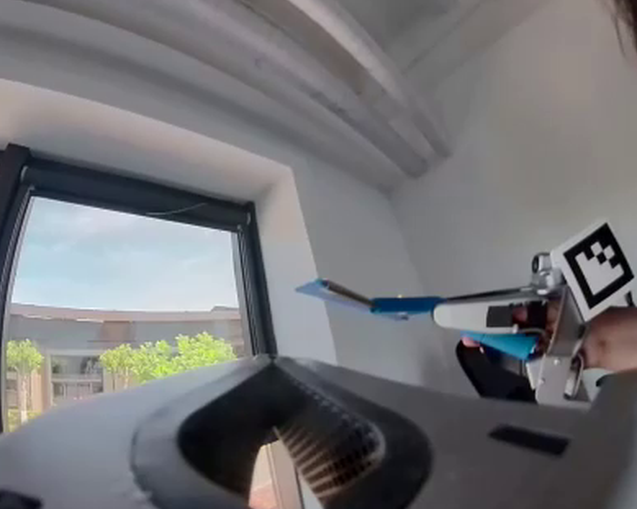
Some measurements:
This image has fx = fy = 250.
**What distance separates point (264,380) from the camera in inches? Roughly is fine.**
Around 4 inches.

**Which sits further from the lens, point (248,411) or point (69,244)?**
Point (69,244).

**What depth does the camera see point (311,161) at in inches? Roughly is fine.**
Around 41 inches.

